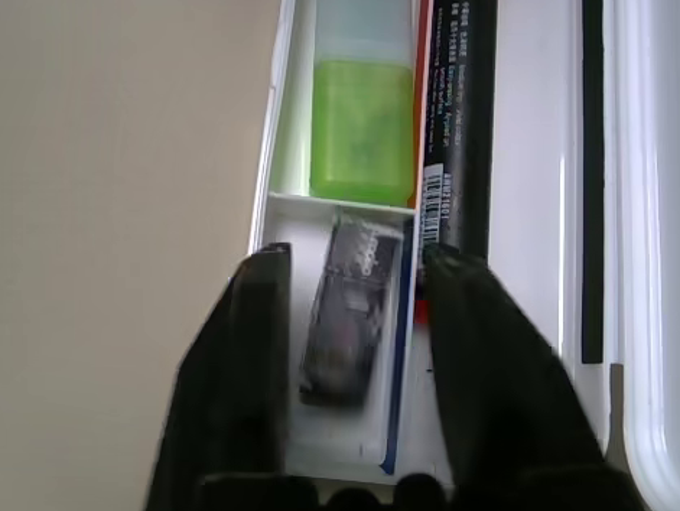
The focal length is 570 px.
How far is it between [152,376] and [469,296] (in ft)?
0.265

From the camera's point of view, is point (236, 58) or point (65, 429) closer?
point (65, 429)

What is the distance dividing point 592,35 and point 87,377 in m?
0.160

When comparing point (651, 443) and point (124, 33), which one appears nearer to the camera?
point (651, 443)

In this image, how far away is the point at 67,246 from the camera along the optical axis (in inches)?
5.47

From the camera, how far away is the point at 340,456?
134mm

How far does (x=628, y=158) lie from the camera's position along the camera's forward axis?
0.145 metres

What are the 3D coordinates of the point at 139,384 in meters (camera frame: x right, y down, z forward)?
(-0.048, 0.031, 0.136)

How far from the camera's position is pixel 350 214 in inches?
5.38

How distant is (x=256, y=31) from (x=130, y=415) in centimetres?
10.6

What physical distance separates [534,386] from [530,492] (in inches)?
0.83

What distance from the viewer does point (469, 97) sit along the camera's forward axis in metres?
0.142

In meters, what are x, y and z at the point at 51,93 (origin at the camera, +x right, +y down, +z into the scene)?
(-0.076, -0.043, 0.145)

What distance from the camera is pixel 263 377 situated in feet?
0.269

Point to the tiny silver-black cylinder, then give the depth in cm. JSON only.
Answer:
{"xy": [352, 303], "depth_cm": 13.1}

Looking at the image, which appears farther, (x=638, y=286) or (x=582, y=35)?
(x=582, y=35)

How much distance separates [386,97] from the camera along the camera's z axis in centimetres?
14.1

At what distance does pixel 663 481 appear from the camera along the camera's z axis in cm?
12.1
